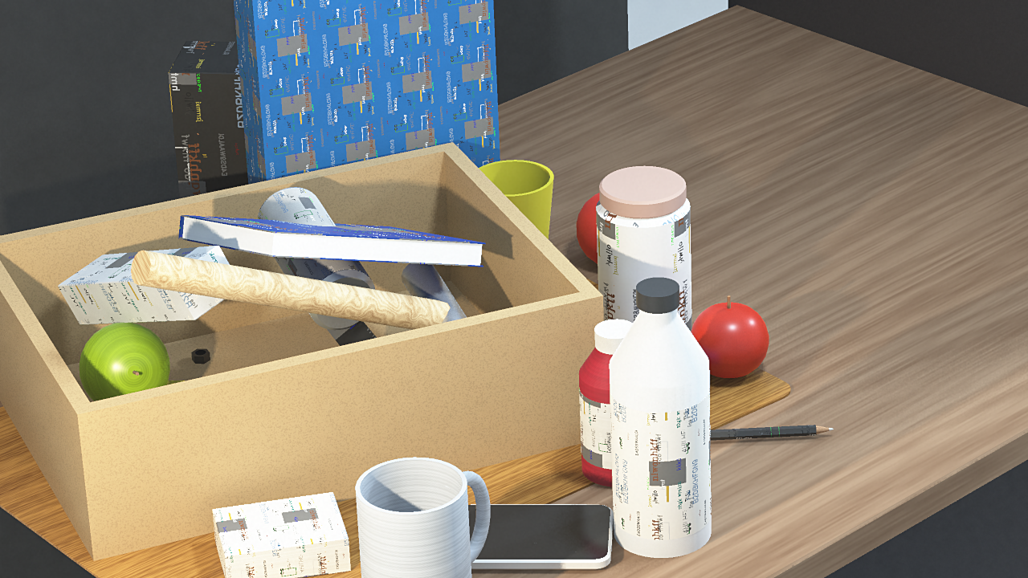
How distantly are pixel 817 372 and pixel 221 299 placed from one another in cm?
48.4

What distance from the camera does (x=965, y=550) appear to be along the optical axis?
10.818ft

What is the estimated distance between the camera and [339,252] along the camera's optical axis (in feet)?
8.115

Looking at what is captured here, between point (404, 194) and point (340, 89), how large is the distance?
102 millimetres

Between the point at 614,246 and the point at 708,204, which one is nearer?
the point at 614,246

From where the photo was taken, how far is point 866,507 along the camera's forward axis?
2.429 m

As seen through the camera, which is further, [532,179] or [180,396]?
[532,179]

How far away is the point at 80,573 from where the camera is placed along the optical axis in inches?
123.69

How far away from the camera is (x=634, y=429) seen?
7.669 feet

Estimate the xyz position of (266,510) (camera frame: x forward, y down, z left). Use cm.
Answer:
(239.9, 15.8, 17.6)

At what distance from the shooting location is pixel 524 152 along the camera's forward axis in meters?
2.987

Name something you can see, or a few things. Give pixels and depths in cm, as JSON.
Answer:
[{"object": "mug", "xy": [419, 519], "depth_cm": 223.8}, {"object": "jar", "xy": [642, 238], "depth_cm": 258.3}]

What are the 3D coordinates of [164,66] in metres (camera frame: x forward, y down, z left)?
(3.016, -0.200, 0.313)

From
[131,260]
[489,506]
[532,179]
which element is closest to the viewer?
[489,506]

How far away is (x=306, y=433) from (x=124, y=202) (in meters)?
0.667

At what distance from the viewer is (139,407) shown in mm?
2362

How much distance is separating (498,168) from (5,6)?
460 mm

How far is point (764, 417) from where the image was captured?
8.369ft
